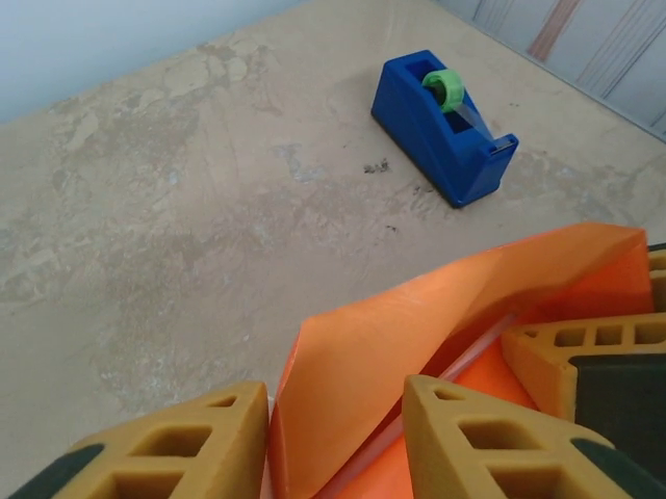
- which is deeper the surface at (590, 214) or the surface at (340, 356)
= surface at (590, 214)
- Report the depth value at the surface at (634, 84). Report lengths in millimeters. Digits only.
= 555
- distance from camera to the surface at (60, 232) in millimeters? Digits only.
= 332
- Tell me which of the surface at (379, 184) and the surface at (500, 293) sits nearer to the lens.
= surface at (500, 293)
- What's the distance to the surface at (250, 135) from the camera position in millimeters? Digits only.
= 414
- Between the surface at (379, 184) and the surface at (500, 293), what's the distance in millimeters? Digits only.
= 273
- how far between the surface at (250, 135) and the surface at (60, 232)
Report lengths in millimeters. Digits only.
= 192
